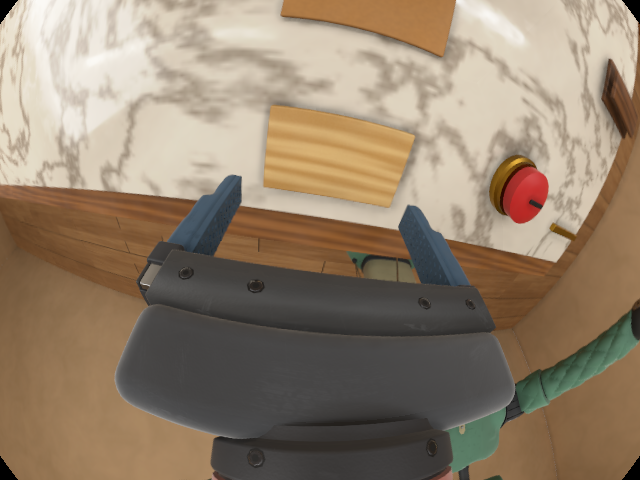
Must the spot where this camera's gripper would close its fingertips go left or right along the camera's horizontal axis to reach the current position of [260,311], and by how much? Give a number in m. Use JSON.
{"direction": "left", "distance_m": 0.018}

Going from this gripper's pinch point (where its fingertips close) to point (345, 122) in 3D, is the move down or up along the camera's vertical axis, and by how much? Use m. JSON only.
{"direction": "up", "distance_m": 0.074}

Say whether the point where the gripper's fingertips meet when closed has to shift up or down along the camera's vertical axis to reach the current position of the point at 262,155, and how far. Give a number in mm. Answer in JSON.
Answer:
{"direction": "up", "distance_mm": 54}

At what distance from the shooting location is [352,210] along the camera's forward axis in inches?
9.55

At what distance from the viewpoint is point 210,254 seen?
10.1 cm

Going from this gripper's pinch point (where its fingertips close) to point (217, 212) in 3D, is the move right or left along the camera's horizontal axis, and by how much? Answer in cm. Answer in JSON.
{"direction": "left", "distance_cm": 5.3}

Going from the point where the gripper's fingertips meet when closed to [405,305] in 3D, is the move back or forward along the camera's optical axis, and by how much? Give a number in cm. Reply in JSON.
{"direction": "back", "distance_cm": 8.7}

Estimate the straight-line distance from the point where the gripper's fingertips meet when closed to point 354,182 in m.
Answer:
0.075

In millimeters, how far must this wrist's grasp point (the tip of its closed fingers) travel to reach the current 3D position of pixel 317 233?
125

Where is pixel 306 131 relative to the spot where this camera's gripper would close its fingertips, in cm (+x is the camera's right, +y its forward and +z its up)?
(-1.5, 3.3, 6.7)

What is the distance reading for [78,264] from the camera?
166.7 centimetres

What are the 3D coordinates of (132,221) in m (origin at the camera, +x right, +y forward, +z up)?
(-1.385, 1.325, 0.137)

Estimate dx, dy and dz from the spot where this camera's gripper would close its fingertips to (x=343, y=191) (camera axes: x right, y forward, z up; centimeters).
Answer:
(1.9, 6.9, 2.1)

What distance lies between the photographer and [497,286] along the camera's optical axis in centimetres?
179.7

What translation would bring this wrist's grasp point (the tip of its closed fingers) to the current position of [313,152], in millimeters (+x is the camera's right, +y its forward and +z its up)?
(-9, 45, 52)

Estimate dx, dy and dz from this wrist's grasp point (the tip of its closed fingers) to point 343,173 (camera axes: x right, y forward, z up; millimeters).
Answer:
(18, 58, 36)

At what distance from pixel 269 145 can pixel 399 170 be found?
12.2 cm

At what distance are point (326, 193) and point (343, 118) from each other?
0.074m

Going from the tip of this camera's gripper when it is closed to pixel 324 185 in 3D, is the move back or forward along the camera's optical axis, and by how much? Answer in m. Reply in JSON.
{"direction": "forward", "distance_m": 0.065}

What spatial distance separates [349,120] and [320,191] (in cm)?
7.3
